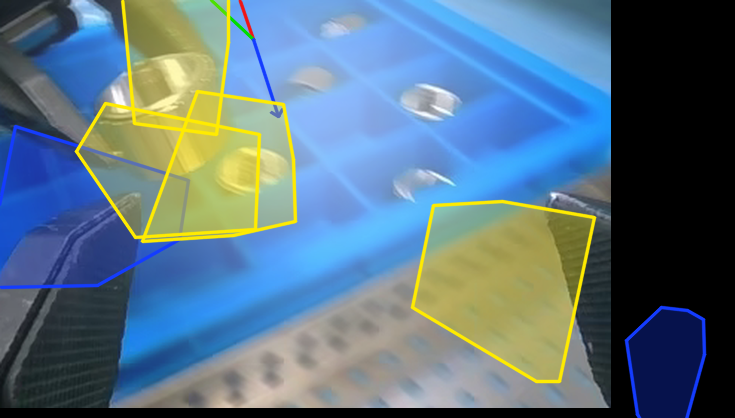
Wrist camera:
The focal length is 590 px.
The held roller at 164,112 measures 3 centimetres across.
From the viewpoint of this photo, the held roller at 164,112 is 15 centimetres away.
